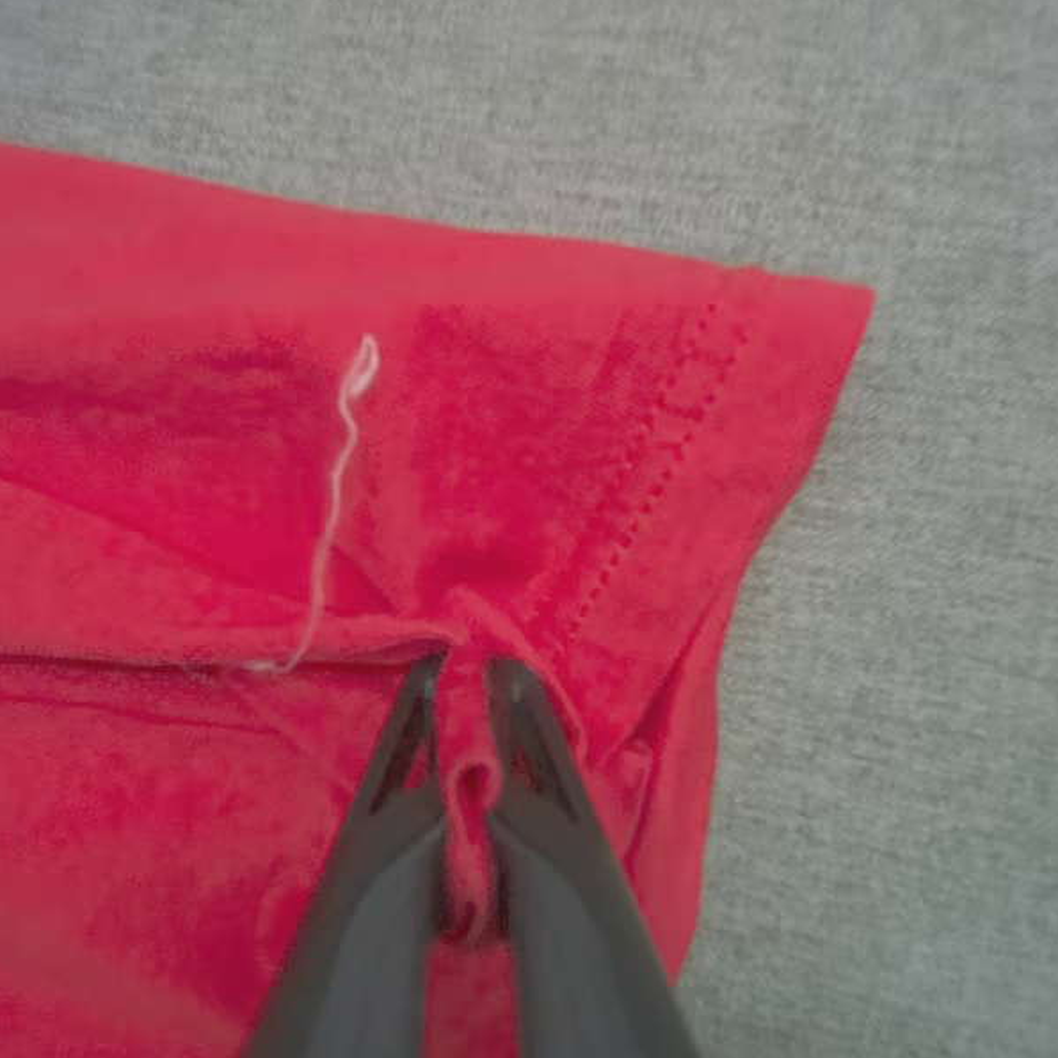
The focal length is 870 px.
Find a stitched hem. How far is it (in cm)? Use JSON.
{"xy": [671, 443], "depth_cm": 10.5}
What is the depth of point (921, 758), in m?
0.110
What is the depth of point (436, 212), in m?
0.124
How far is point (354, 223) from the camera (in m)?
0.122
